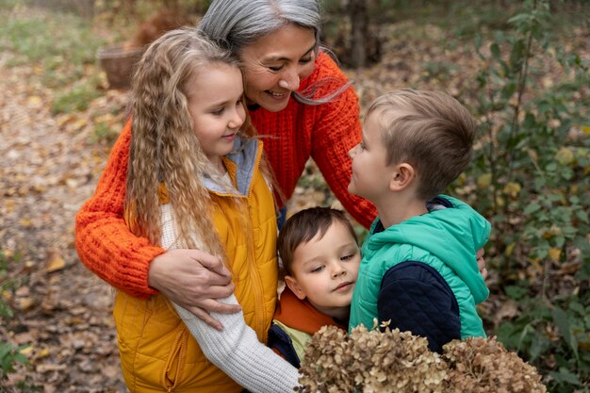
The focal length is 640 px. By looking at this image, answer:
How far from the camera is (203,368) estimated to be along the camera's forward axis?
7.22ft

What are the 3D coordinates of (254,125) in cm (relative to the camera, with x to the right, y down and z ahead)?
(-16, -28, 250)

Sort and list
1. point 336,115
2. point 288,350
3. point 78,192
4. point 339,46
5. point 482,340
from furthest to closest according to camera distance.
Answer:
1. point 339,46
2. point 78,192
3. point 336,115
4. point 288,350
5. point 482,340

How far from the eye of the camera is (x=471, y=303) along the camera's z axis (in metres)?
1.93

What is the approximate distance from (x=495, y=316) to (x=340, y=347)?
236 centimetres

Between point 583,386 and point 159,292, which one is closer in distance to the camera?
point 159,292

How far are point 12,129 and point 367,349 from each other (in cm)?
726

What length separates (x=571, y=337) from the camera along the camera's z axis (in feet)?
9.02

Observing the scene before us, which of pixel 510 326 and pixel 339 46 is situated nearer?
pixel 510 326

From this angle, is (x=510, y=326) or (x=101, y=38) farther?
(x=101, y=38)

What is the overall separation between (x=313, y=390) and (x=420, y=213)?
836 millimetres

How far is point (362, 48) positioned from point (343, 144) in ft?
18.3

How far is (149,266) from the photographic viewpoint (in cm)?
200

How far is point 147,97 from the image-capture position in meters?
2.08

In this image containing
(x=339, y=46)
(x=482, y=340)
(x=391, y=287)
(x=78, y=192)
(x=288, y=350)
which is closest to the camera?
(x=482, y=340)

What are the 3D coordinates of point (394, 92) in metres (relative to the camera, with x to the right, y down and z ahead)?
(0.32, -0.33, 2.06)

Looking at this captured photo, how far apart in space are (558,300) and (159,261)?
90.6 inches

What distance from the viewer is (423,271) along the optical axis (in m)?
1.84

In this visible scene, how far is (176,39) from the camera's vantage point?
83.4 inches

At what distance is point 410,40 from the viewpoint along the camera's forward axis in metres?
9.09

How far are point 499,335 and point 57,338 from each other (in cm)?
255

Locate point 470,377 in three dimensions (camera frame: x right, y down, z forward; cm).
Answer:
(40, 41, 144)

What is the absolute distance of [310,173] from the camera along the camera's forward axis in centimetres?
539
